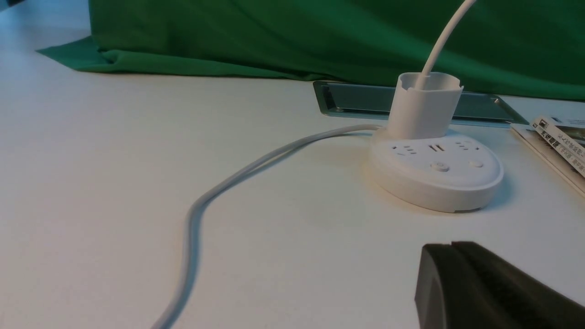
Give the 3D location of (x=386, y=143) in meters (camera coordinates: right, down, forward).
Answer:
(0.095, -0.027, 0.425)

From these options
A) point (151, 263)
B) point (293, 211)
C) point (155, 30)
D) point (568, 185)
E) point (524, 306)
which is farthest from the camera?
point (155, 30)

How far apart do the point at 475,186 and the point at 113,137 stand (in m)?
0.363

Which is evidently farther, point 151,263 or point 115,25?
point 115,25

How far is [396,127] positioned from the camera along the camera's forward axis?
0.434 m

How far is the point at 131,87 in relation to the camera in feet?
1.778

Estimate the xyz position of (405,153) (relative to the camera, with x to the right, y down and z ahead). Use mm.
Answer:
(110, -16, 408)

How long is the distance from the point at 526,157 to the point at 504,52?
0.221 m

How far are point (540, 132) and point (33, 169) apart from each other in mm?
561

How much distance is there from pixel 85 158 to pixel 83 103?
0.405ft

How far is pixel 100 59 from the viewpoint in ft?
1.973

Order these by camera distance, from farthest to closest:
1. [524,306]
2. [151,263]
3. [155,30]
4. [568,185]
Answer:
[155,30]
[568,185]
[151,263]
[524,306]

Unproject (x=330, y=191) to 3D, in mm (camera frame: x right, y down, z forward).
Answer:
(35, 21, 397)

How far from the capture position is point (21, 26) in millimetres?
691

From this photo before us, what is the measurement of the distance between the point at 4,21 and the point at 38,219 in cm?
57.0

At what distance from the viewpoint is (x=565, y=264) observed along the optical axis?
0.345 m

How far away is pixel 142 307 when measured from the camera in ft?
0.875

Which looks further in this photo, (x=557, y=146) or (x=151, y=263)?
(x=557, y=146)

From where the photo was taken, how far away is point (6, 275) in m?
0.275

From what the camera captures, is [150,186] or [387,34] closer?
[150,186]

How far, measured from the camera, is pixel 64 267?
0.941ft

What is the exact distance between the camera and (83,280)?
10.98 inches

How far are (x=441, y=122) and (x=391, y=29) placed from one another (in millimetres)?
240
